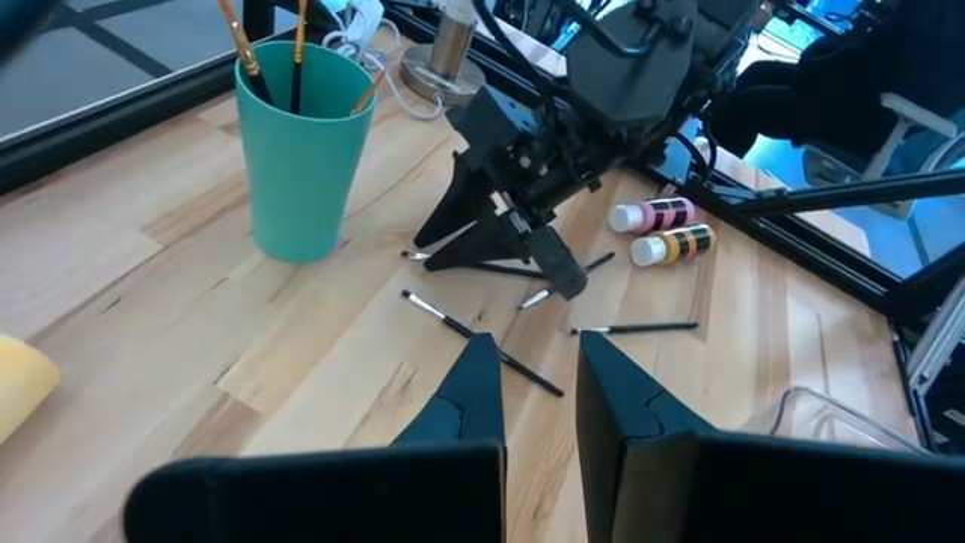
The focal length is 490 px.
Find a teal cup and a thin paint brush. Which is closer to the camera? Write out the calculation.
Teal cup: at (303, 148), depth ~ 26.8 cm
Thin paint brush: at (454, 325), depth ~ 36.2 cm
Depths: 26.8 < 36.2
Answer: teal cup
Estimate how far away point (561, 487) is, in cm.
31.4
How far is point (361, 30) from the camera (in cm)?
51.4
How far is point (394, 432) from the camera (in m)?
0.300
